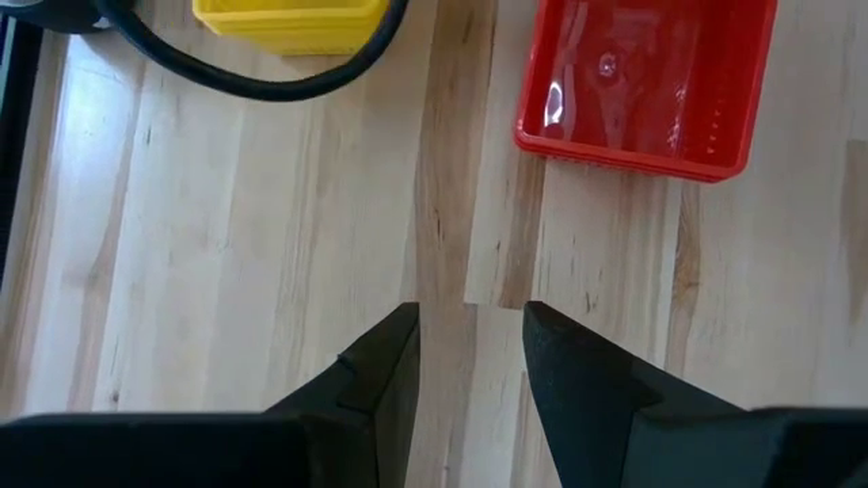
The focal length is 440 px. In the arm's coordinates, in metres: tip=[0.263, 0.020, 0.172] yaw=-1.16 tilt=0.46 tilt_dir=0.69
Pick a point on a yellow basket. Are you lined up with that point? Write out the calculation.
Yellow basket: pixel (293, 26)
Going straight down, the gripper lands at: (492, 302)
Offset right in the picture ≈ -0.114 m
Offset up in the picture ≈ 0.165 m
Picture right, in the arm's axes = (cos(yaw), sin(yaw)) = (cos(-1.16), sin(-1.16)) = (0.399, -0.917)
Picture up, in the arm's axes = (-sin(yaw), cos(yaw)) = (0.917, 0.399)
Move = offset right × picture right + offset up × picture up = -0.114 × (0.399, -0.917) + 0.165 × (0.917, 0.399) = (0.106, 0.170) m
New position = tip + move = (0.263, 0.020) + (0.106, 0.170) = (0.369, 0.190) m
Length of the move = √(0.106² + 0.170²) = 0.200 m
Lined up (within 0.02 m)? 0.200 ≥ 0.02, so no
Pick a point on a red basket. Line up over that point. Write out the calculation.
Red basket: pixel (643, 79)
Going straight down, the gripper lands at: (492, 302)
Offset right in the picture ≈ 0.102 m
Offset up in the picture ≈ 0.147 m
Picture right, in the arm's axes = (cos(yaw), sin(yaw)) = (cos(-1.16), sin(-1.16)) = (0.399, -0.917)
Picture up, in the arm's axes = (-sin(yaw), cos(yaw)) = (0.917, 0.399)
Move = offset right × picture right + offset up × picture up = 0.102 × (0.399, -0.917) + 0.147 × (0.917, 0.399) = (0.175, -0.035) m
New position = tip + move = (0.263, 0.020) + (0.175, -0.035) = (0.438, -0.015) m
Length of the move = √(0.175² + (-0.035)²) = 0.178 m
Already lined up (within 0.02 m)? 0.178 ≥ 0.02, so no
